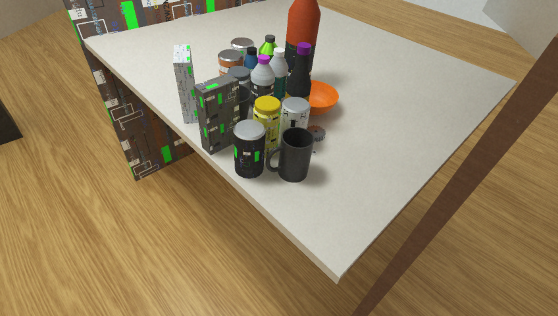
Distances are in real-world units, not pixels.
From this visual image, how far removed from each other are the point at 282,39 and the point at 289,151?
30.78 inches

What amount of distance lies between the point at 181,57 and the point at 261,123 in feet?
0.840

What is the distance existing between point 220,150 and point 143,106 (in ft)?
2.896

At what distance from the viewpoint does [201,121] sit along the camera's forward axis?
650 mm

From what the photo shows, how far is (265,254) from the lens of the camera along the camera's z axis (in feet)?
4.509

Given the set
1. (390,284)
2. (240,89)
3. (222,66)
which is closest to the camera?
(390,284)

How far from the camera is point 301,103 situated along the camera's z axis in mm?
672

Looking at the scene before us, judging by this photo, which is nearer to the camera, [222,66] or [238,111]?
[238,111]

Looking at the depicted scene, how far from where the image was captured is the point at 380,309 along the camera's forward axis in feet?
4.062

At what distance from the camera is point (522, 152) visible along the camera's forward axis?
207.4cm

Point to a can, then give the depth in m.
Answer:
[249,148], 0.590 m

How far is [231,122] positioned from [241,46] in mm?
328

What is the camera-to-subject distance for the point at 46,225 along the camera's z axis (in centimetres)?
139.4

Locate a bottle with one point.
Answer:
(262,79)

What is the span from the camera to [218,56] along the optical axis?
33.00 inches

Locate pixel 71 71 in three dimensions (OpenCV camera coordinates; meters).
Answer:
(-1.681, -0.701, 2.377)

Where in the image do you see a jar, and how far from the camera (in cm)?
(269, 120), 62.5 cm

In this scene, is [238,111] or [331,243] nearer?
[331,243]

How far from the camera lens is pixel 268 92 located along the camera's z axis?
30.96 inches

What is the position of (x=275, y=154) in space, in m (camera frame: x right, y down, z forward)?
(-0.009, -0.009, 0.714)
